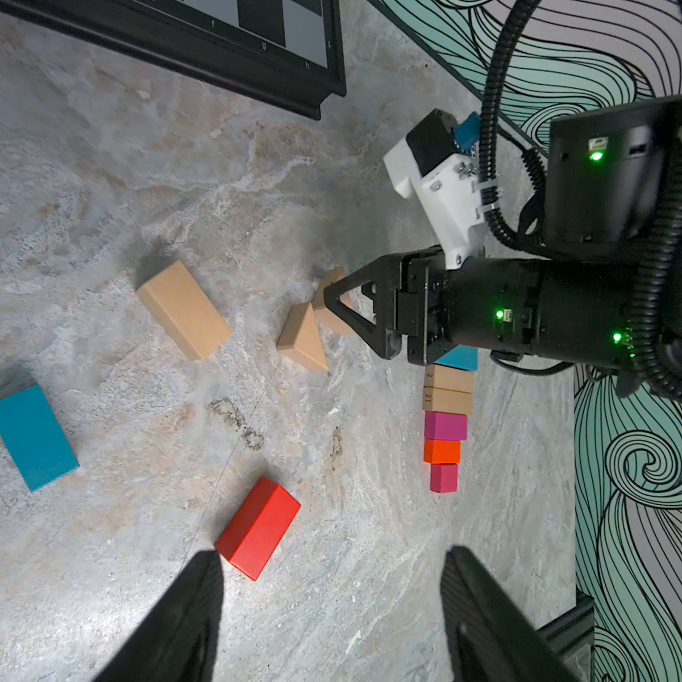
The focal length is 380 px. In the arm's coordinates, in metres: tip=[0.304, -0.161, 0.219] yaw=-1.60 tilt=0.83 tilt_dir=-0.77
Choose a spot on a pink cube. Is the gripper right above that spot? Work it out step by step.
Pink cube: pixel (443, 477)
Going straight down, the gripper lands at: (149, 454)
Offset right in the picture ~ 0.301 m
Offset up in the picture ~ -0.049 m
Picture right, in the arm's axes = (cos(yaw), sin(yaw)) = (cos(-1.60), sin(-1.60)) = (-0.029, -1.000)
Picture up, in the arm's axes = (-sin(yaw), cos(yaw)) = (1.000, -0.029)
Move = offset right * picture right + offset up * picture up = 0.301 * (-0.029, -1.000) + (-0.049) * (1.000, -0.029) = (-0.058, -0.300) m
Goal = tip + move = (0.304, -0.161) + (-0.058, -0.300) = (0.246, -0.461) m
Distance to move = sqrt((-0.058)**2 + (-0.300)**2) = 0.306 m
Lined up (within 0.02 m)? 0.306 >= 0.02, so no
